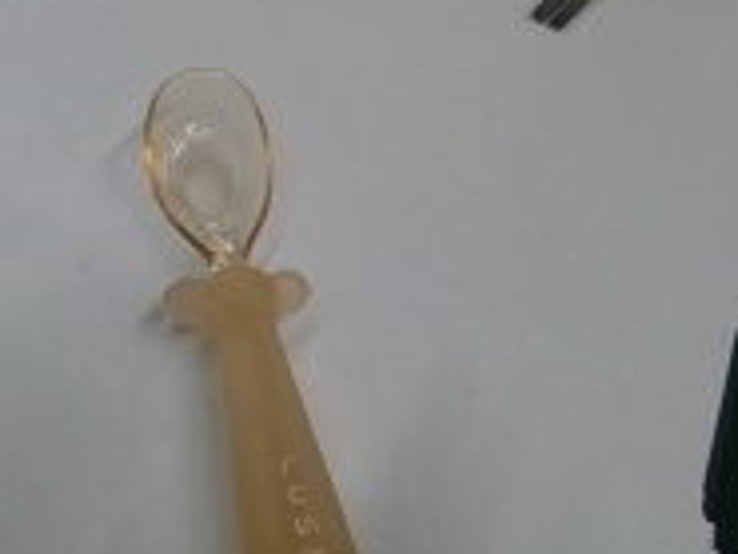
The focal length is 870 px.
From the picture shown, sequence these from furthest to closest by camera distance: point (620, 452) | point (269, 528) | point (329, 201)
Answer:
point (329, 201), point (620, 452), point (269, 528)

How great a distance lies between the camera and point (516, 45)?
26.1 cm

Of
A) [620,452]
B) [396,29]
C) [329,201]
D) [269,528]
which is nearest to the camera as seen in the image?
[269,528]

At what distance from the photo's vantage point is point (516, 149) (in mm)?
229

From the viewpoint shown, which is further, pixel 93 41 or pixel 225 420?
pixel 93 41

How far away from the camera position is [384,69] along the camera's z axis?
23.7 cm

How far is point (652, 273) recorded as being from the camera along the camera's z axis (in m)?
0.21

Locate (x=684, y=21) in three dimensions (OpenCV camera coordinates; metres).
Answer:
(0.096, -0.080, 0.295)

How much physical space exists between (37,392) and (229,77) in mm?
103

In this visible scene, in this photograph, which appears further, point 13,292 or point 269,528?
point 13,292

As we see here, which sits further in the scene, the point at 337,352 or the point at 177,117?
the point at 177,117

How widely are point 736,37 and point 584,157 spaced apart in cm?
9.6

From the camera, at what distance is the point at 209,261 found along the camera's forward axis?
17.2 cm

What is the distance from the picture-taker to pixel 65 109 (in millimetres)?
193

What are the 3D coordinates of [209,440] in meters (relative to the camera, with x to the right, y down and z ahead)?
(-0.028, 0.029, 0.150)

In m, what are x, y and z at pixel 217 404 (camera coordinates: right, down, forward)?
(-0.028, 0.023, 0.156)

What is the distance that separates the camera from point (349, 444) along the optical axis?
0.16 metres

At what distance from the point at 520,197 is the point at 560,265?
0.071 feet

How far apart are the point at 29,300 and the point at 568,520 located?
0.350 feet

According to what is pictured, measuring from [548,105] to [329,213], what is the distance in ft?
0.27

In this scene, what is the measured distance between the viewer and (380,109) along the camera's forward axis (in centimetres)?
22.5

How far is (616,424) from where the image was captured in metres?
0.18

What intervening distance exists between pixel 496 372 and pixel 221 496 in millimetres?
64
